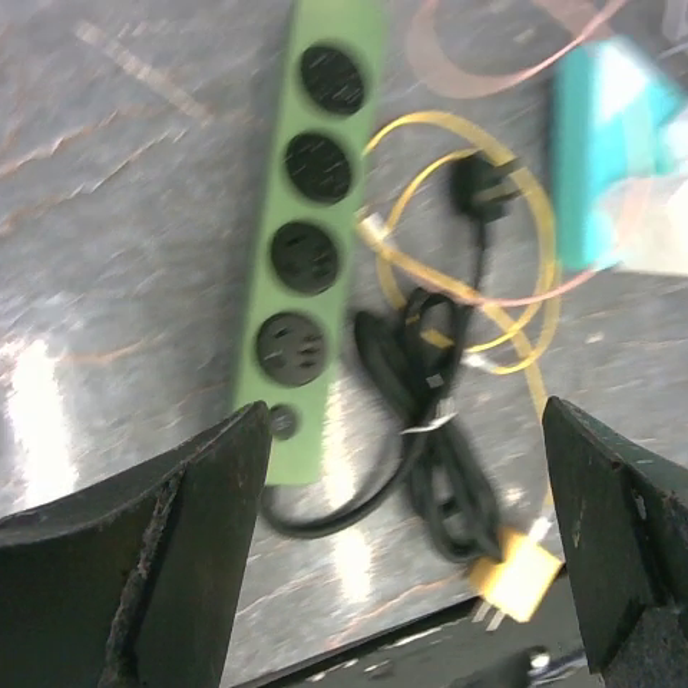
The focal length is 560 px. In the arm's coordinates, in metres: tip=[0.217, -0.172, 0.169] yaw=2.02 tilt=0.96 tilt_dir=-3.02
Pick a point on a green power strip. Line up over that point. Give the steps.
Green power strip: pixel (336, 49)
Spot straight below the gripper: (292, 386)
Gap right in the image ≈ 0.020 m
Gap up in the image ≈ 0.166 m
Image right, in the arm's axes = (cos(yaw), sin(yaw)) = (cos(2.02), sin(2.02)) = (-0.434, 0.901)
Image up, in the arm's axes = (-sin(yaw), cos(yaw)) = (-0.901, -0.434)
Move = gap right × image right + gap up × image up = 0.020 × (-0.434, 0.901) + 0.166 × (-0.901, -0.434) = (-0.158, -0.054) m
New position = tip + move = (0.217, -0.172) + (-0.158, -0.054) = (0.059, -0.226) m
Distance to move = √((-0.158)² + (-0.054)²) = 0.167 m
Lined up already (within 0.02 m)? 0.167 ≥ 0.02, so no
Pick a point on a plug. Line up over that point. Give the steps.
Plug: pixel (482, 189)
Spot straight below the gripper: (292, 386)
Gap right in the image ≈ 0.109 m
Gap up in the image ≈ 0.108 m
Image right, in the arm's axes = (cos(yaw), sin(yaw)) = (cos(2.02), sin(2.02)) = (-0.434, 0.901)
Image up, in the arm's axes = (-sin(yaw), cos(yaw)) = (-0.901, -0.434)
Move = gap right × image right + gap up × image up = 0.109 × (-0.434, 0.901) + 0.108 × (-0.901, -0.434) = (-0.145, 0.051) m
New position = tip + move = (0.217, -0.172) + (-0.145, 0.051) = (0.072, -0.121) m
Distance to move = √((-0.145)² + 0.051²) = 0.154 m
Lined up already (within 0.02 m)? 0.154 ≥ 0.02, so no
